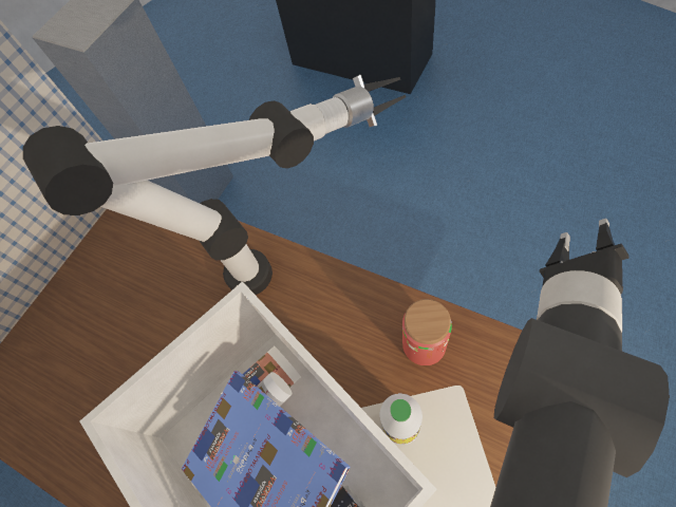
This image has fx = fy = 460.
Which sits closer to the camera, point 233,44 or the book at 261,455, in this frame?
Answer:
Should be the book at 261,455.
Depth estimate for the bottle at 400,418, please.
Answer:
About 66 cm from the camera.
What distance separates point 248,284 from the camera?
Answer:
Looks like 94 cm.
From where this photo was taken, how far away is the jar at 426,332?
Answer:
74 cm.
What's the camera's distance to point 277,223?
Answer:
Around 191 cm.
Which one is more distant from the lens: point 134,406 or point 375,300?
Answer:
The farther one is point 375,300.
